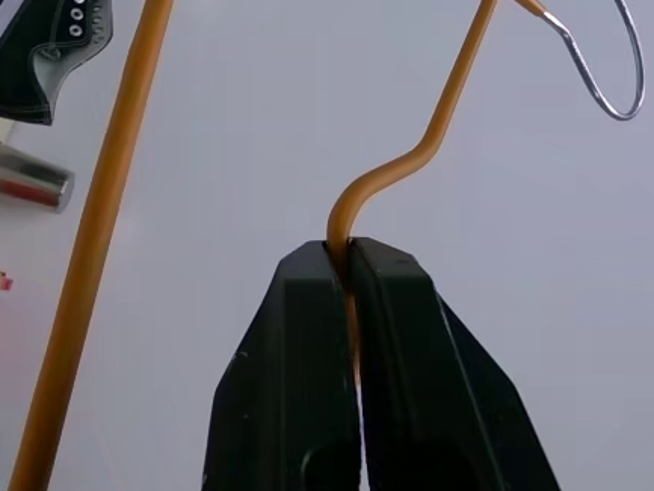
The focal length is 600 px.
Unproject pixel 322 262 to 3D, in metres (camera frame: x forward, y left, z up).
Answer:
(0.088, 0.001, -0.002)

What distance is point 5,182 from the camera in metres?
0.557

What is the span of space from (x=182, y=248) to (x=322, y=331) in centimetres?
56.9

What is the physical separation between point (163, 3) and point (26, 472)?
2.69 inches

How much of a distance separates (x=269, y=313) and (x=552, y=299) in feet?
2.101

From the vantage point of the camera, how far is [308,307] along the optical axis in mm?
75

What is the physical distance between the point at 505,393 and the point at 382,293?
1.8 cm

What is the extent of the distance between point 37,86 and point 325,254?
449mm

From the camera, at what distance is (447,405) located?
0.065 metres

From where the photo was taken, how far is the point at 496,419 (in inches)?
2.61

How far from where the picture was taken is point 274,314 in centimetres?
7.5

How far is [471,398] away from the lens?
0.066 metres

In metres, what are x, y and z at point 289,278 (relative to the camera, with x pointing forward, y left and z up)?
(0.081, 0.005, -0.004)

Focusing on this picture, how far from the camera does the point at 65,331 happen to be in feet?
0.247

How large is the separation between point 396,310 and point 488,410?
0.60 inches

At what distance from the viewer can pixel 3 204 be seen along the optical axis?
0.584m

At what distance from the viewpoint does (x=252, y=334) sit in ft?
0.246

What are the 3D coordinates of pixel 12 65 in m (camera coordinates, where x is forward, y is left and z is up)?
(0.447, 0.250, 0.143)
